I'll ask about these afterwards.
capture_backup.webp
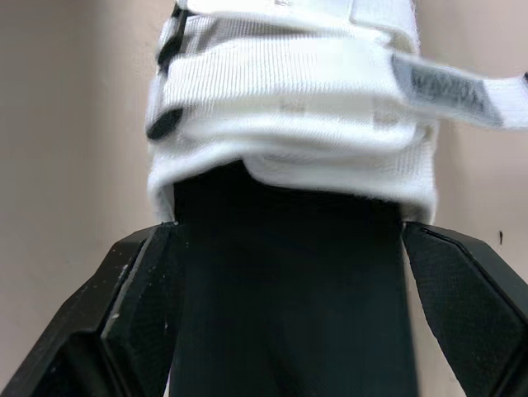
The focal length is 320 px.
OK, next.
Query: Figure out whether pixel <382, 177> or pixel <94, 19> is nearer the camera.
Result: pixel <382, 177>
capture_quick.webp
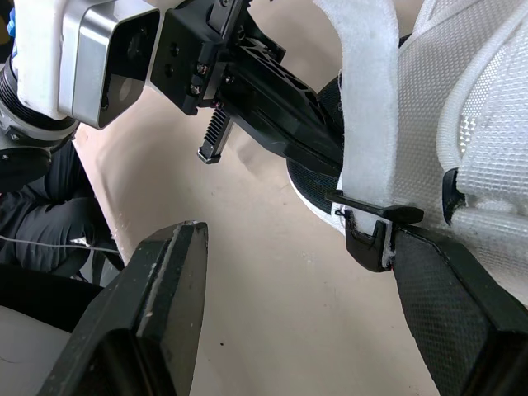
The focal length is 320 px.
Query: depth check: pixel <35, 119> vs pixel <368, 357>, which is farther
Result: pixel <35, 119>
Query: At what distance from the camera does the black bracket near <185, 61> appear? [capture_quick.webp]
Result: 142 millimetres
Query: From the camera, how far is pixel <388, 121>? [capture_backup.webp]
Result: 80 millimetres
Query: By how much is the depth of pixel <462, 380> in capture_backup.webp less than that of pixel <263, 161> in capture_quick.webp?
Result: 133 millimetres
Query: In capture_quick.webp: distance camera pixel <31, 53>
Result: 107 millimetres
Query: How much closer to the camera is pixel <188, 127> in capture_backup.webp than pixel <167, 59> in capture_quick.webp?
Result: 63 millimetres
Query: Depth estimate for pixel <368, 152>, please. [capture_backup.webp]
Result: 82 millimetres
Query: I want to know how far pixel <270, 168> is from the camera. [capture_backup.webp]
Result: 86 millimetres
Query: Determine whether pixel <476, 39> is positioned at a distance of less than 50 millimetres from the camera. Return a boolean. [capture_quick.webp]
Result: false
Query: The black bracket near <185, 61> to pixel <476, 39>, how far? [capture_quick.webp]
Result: 110 millimetres
